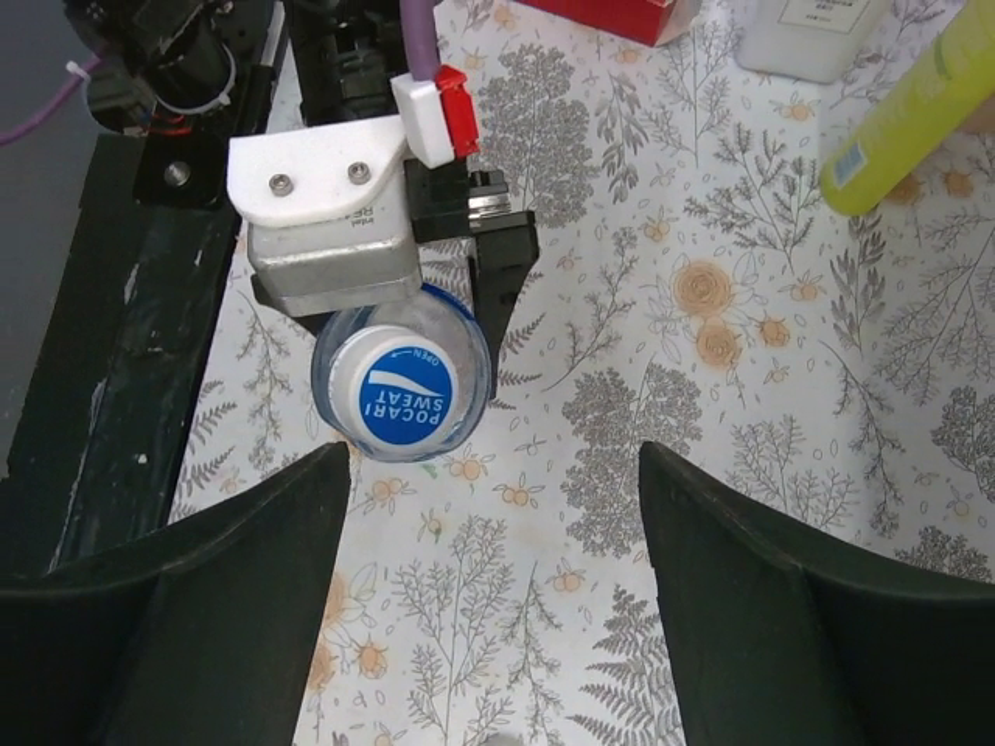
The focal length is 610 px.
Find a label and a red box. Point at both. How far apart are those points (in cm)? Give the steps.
Label: pixel (406, 392), depth ≈ 14.9 cm
Red box: pixel (627, 22), depth ≈ 44.9 cm
Gap in the image plane ≈ 29.3 cm
Depth gap = 44.9 − 14.9 = 30.0 cm
Straight-line distance = √(gap in the image plane² + depth gap²) = √(29.3² + 30.0²) = 41.9 cm
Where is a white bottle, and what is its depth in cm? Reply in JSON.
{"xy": [806, 39], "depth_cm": 40.9}
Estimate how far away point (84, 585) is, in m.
0.065
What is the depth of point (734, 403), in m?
0.399
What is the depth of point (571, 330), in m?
0.416
